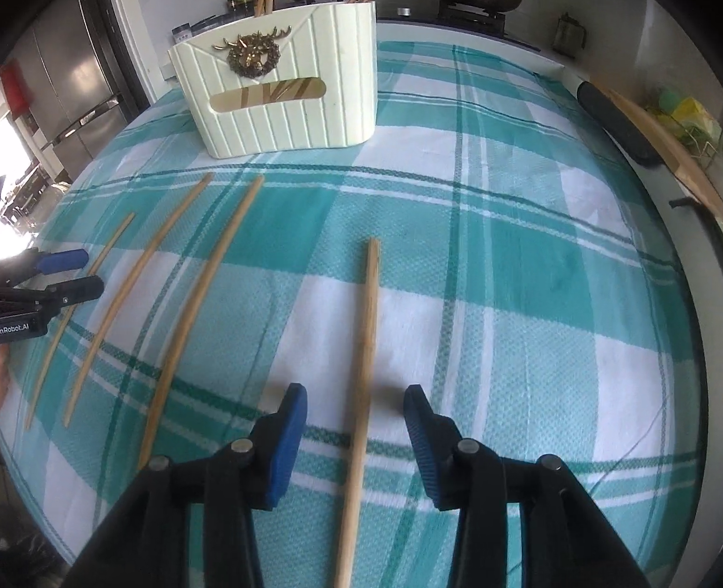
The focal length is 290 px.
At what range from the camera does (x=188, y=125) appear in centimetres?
28.1

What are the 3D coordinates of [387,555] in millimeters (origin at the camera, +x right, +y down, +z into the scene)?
(12, 111, 84)

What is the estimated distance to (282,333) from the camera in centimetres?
13.8

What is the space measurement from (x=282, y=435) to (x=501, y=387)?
100 mm

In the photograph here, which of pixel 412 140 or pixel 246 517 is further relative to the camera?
pixel 412 140

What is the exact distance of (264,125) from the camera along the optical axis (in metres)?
0.195

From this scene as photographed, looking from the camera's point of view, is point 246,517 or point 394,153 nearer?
point 246,517

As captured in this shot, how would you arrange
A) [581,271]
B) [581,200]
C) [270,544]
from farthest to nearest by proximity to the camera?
1. [581,200]
2. [581,271]
3. [270,544]

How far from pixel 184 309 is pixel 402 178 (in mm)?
167

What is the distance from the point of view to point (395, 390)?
123 mm

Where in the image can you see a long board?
(659, 136)

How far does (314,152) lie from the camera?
0.215m

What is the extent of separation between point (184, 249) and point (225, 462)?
156 millimetres

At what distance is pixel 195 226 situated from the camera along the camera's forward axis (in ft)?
0.588

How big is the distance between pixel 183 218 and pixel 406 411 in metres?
0.202

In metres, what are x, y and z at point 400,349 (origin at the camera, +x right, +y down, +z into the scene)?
(0.018, 0.026, 0.133)

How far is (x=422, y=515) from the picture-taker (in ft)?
0.308

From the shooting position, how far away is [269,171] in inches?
8.09
